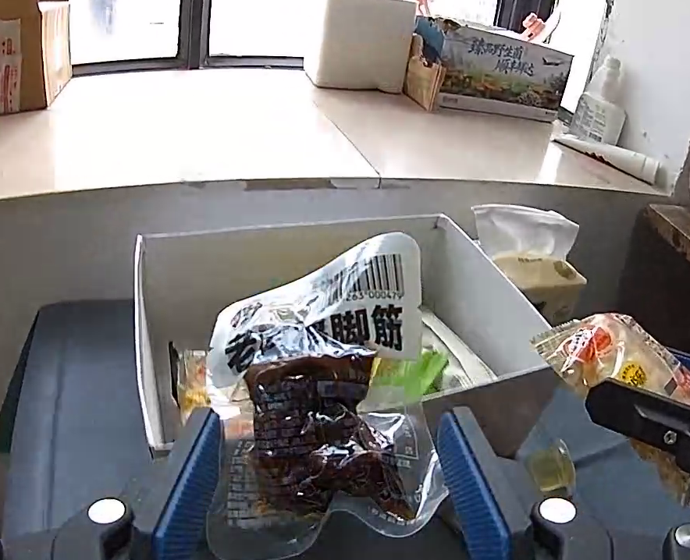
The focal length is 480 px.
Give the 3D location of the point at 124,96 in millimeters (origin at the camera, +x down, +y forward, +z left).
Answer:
(-293, 661, 346)

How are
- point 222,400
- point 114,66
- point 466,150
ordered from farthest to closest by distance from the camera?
point 114,66 > point 466,150 > point 222,400

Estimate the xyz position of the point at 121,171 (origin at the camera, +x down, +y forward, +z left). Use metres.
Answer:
(-0.110, 0.438, 0.225)

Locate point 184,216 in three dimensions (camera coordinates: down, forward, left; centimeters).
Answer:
(-6.3, 45.2, 15.8)

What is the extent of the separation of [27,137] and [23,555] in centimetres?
60.9

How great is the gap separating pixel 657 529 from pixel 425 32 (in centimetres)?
80.5

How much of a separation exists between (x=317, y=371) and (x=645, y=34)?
893 millimetres

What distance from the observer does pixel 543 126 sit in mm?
848

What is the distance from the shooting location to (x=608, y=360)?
6.96 inches

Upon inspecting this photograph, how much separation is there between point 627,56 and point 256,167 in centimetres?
72.8

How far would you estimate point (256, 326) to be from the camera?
0.507 ft

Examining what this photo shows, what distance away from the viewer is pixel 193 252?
15.32 inches

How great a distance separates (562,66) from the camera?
81.5 cm

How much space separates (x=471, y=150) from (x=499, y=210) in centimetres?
19.1

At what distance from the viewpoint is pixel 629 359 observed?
0.18m

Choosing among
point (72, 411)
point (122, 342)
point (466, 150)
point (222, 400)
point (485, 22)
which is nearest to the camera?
point (222, 400)

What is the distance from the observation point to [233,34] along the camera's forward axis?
87.7 centimetres

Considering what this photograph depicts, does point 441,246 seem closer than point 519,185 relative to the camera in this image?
Yes

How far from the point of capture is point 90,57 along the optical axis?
0.79 metres

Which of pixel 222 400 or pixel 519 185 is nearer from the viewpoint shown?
pixel 222 400

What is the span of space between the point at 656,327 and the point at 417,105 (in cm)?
71.7

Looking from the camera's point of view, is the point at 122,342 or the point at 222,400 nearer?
the point at 222,400

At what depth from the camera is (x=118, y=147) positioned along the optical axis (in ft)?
1.60
